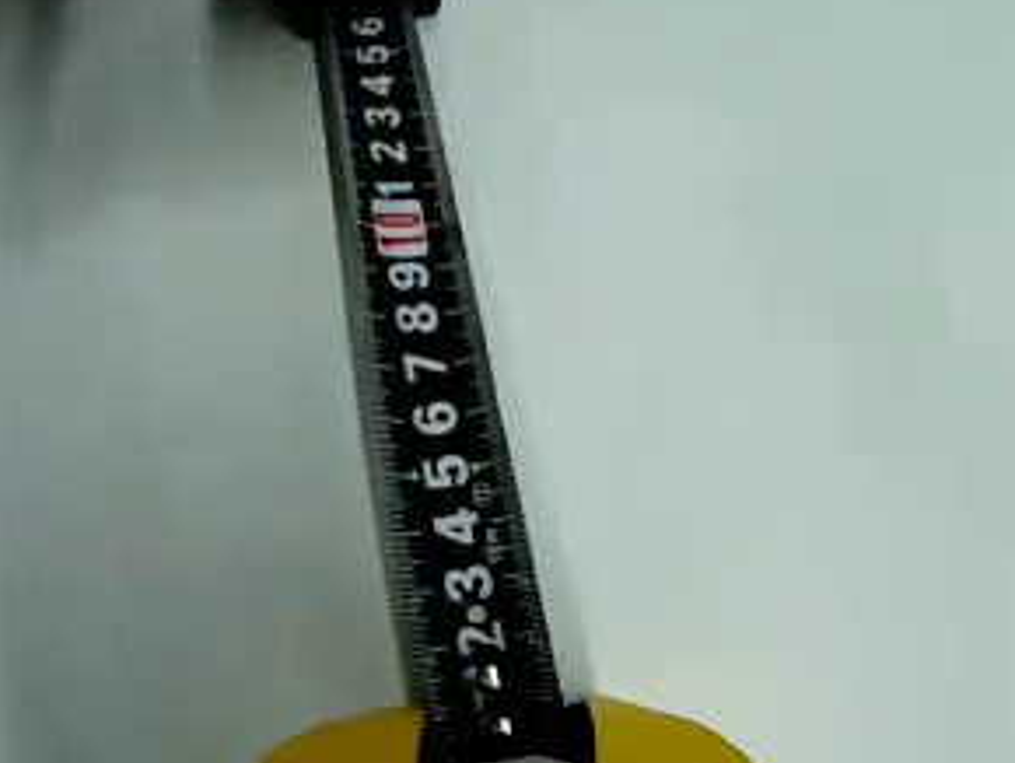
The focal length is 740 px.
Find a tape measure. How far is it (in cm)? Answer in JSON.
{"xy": [453, 533], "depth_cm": 11.7}
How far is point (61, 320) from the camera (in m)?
0.158
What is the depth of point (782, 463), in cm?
13.9
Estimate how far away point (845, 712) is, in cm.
12.1
